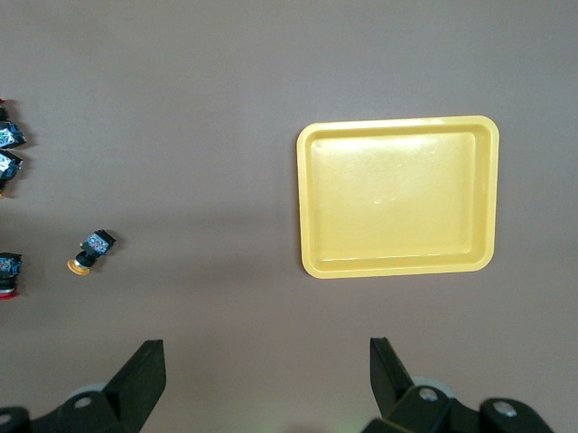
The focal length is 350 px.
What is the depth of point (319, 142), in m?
0.595
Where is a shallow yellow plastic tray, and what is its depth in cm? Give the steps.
Pixel: (398, 193)
Opposite edges: (300, 201), (496, 192)
Size in the image = sqrt((496 - 300)**2 + (201 - 192)**2) = 196 px
Physical size ~ 33.1 cm
Depth = focal length * physical size / size in the image = 350 * 33.1 / 196 = 59.1 cm
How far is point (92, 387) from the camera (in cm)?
67.4
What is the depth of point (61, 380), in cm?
67.1
